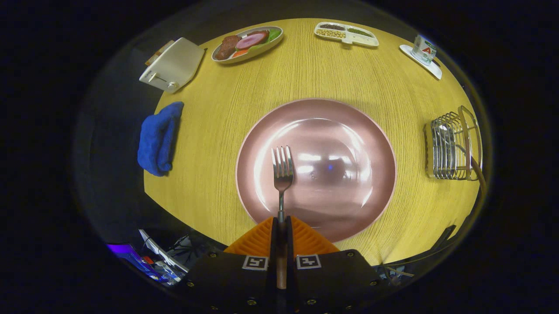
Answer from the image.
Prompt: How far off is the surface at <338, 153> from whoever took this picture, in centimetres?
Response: 16.7 cm.

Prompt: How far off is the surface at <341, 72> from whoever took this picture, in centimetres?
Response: 17.9 cm.

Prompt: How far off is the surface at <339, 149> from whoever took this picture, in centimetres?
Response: 16.7 cm.

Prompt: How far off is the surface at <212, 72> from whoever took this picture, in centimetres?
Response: 26.4 cm.

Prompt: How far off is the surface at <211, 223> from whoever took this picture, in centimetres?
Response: 22.8 cm.

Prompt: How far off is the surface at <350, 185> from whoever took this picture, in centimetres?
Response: 16.0 cm.

